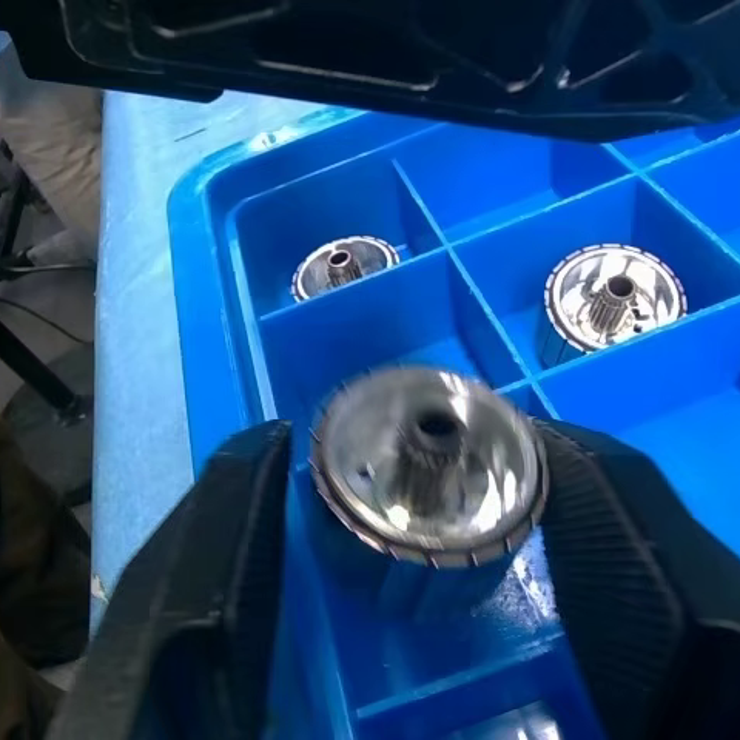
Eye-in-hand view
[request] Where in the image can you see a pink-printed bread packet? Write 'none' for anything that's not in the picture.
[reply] none
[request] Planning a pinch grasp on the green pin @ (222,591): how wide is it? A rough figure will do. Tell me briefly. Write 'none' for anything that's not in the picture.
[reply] none
